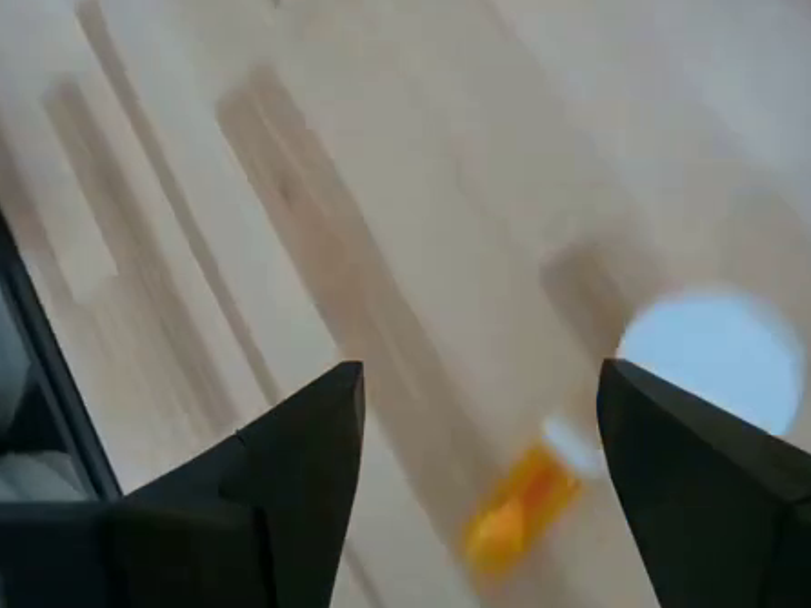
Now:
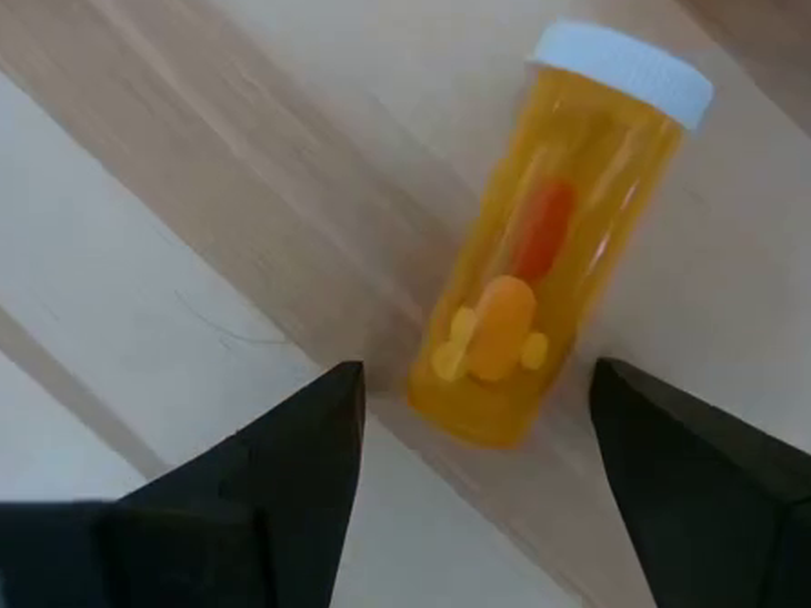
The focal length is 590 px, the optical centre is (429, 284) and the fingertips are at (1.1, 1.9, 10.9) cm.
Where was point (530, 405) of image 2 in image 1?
[530, 540]
